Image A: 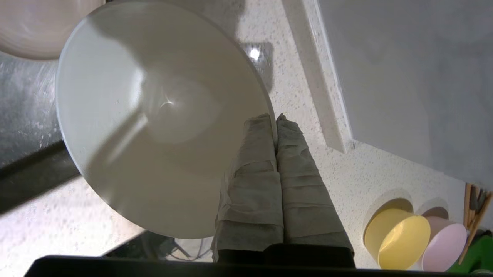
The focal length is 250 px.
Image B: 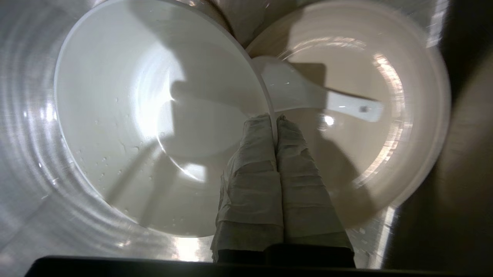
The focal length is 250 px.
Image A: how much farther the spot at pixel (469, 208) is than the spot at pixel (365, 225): 67 mm
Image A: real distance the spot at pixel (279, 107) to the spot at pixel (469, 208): 495 mm
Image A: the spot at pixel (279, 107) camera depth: 323 mm
